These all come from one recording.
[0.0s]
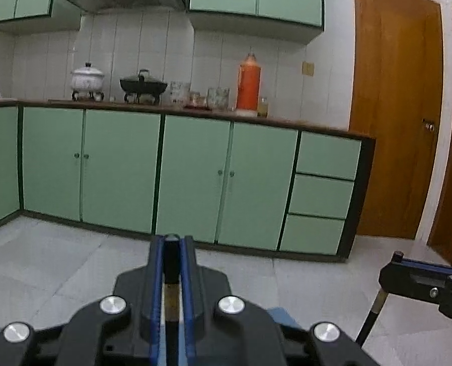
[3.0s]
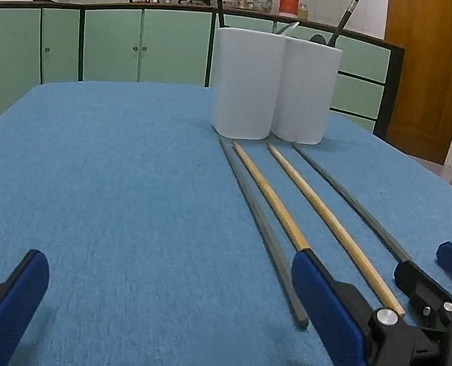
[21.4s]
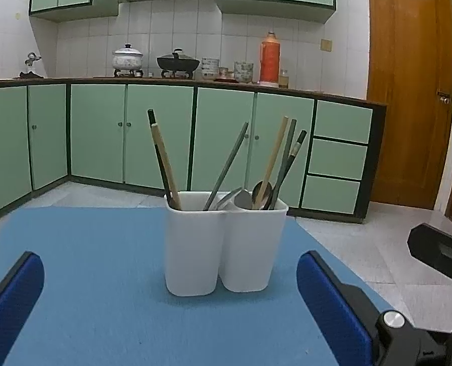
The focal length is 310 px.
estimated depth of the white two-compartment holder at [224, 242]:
1.3 feet
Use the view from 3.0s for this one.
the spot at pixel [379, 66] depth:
5.4 feet
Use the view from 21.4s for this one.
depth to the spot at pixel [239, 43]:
7.3 feet
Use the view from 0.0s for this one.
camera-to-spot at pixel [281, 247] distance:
5.9 feet
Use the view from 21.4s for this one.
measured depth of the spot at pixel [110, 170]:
6.9 feet
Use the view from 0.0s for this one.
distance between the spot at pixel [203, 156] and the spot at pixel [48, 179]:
3.3 feet
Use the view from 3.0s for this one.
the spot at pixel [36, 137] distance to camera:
0.9 feet
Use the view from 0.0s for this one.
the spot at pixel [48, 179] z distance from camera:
5.6 feet
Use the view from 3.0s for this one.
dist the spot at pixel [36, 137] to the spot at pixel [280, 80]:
0.9 feet
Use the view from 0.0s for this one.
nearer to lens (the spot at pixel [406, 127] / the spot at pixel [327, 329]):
the spot at pixel [327, 329]
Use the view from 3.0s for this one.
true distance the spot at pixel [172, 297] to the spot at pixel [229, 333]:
0.1 feet
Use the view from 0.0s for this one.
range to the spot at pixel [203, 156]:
5.5 feet
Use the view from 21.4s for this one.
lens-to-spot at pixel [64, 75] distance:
8.1 feet
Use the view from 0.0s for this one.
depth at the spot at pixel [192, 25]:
6.1 feet
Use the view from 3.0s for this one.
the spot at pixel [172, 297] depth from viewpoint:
0.4 feet
